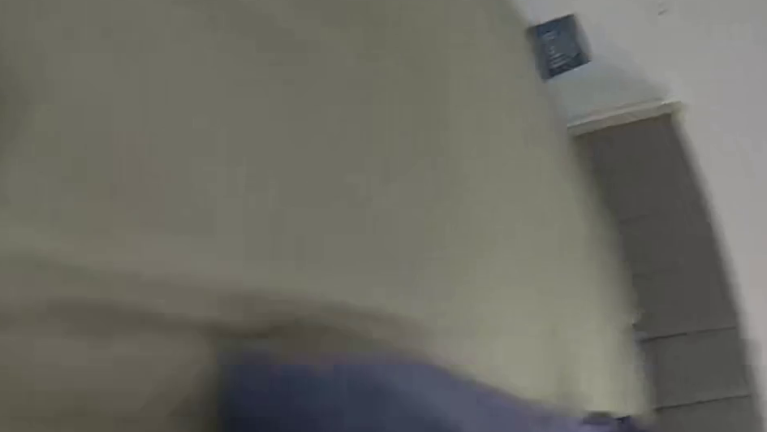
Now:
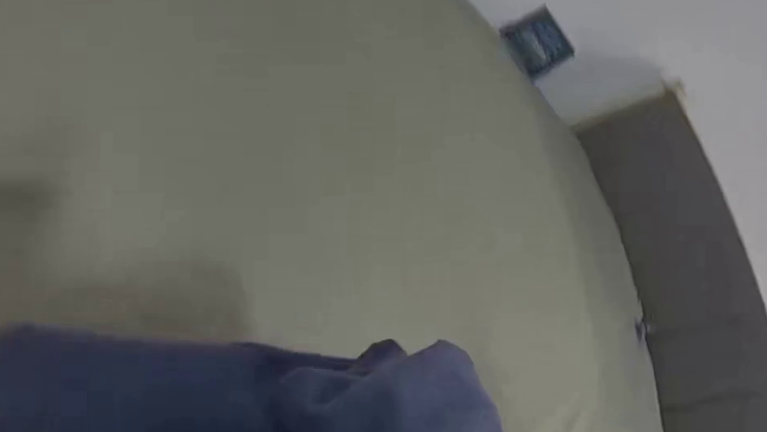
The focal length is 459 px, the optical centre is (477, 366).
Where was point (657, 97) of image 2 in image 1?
[655, 116]
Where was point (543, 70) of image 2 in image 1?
[556, 73]
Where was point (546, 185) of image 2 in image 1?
[572, 187]
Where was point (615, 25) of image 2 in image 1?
[634, 43]
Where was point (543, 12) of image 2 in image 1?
[570, 18]
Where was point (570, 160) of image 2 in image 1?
[577, 167]
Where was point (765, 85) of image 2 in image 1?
[756, 119]
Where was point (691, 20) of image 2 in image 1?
[705, 51]
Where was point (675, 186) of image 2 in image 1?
[670, 203]
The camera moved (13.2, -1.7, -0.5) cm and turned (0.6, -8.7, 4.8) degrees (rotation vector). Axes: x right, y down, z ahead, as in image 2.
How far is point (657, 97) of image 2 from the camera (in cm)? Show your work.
In image 1: (655, 116)
Lens distortion: too large to triangulate
Depth by eye ≈ 102.7 cm
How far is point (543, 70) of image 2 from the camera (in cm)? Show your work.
In image 1: (556, 73)
Lens distortion: too large to triangulate
Depth by eye ≈ 101.5 cm
